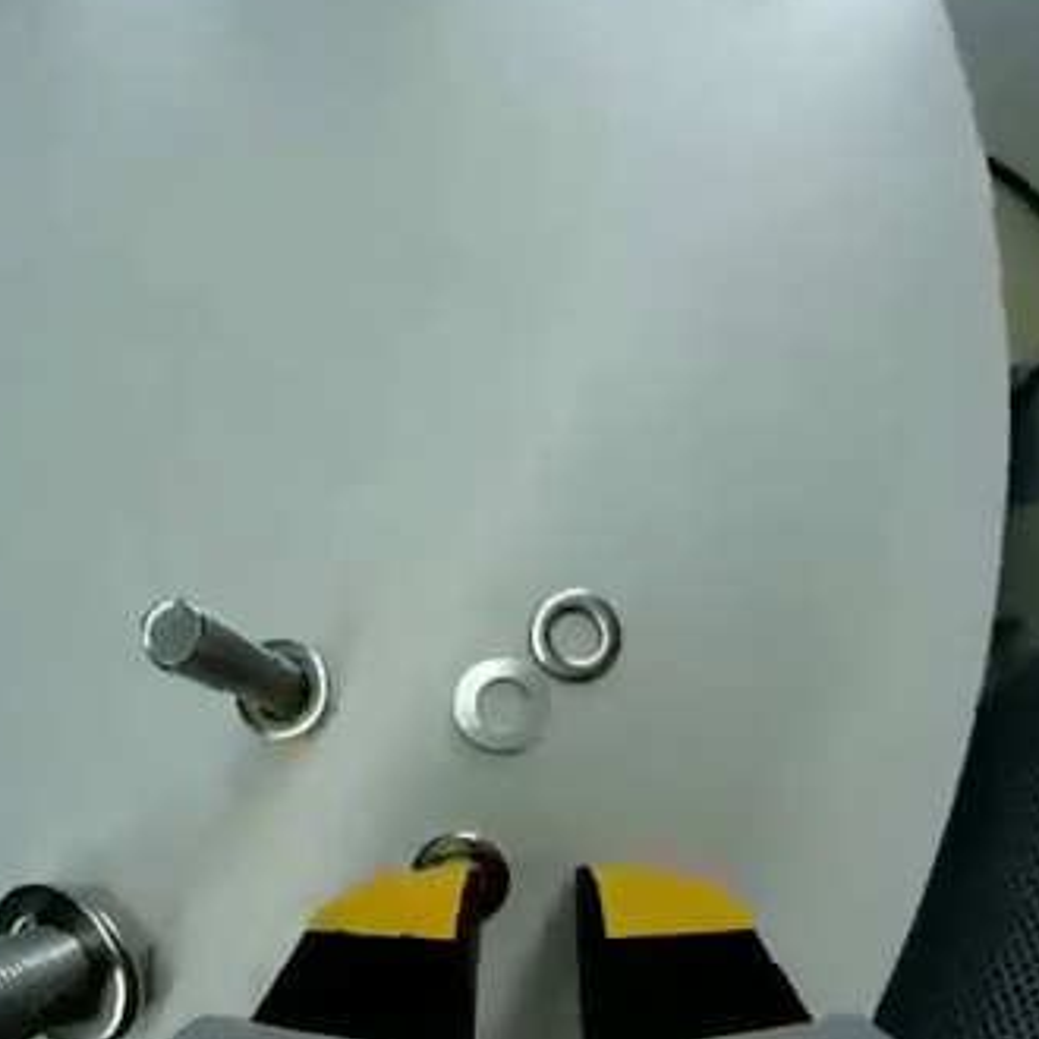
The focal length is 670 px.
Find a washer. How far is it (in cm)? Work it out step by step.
Location: (571, 606)
Opposite edges: (542, 603), (606, 668)
Span in the image = √((606 − 542)² + (668 − 603)²) = 91 px
Actual span ≈ 1.9 cm
Distance from the camera = focal length × actual span ÷ span in the image = 670 × 1.9 ÷ 91 = 14.0 cm
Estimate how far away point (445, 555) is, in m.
0.14
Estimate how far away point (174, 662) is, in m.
0.07
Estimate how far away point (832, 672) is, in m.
0.14
